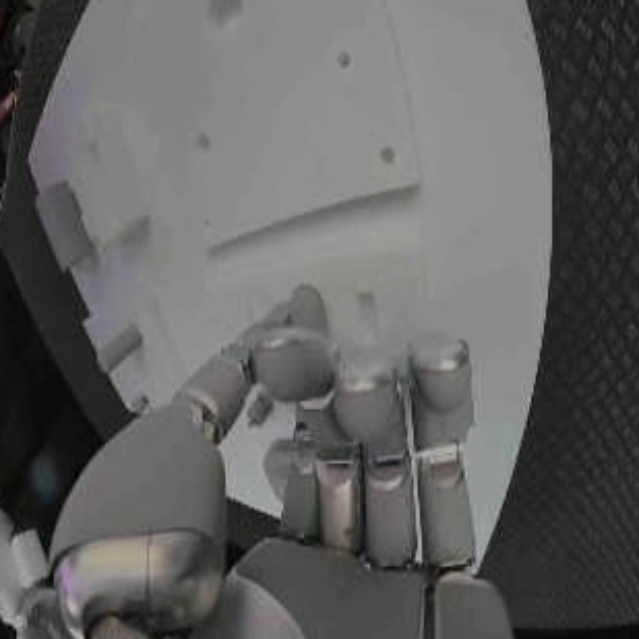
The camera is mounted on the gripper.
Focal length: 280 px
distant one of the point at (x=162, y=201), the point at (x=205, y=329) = the point at (x=205, y=329)
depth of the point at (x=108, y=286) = 20.7 centimetres
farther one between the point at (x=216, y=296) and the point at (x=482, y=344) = the point at (x=216, y=296)
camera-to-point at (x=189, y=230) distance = 15.2 centimetres
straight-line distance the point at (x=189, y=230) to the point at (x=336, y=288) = 9.1 centimetres
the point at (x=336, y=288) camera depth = 12.9 centimetres
